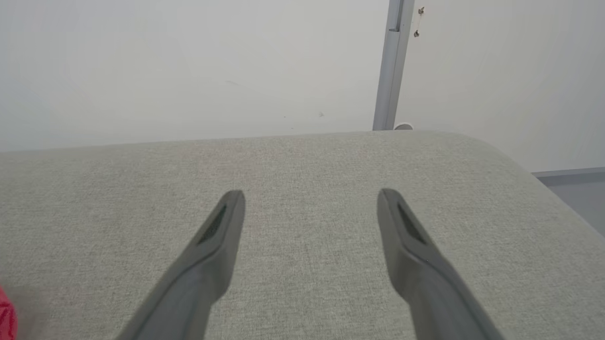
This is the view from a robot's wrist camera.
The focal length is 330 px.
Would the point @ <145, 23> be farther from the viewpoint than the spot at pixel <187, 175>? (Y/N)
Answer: Y.
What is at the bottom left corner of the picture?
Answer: Part of something red, possibly cloth
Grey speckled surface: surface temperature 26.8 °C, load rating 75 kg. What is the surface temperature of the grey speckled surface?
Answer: 26.8 °C
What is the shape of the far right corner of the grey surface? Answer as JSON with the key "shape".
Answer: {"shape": "rounded"}
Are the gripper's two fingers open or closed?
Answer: The two fingers are open, with a wide gap between them.
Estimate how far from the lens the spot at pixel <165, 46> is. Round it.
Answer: 49 cm.
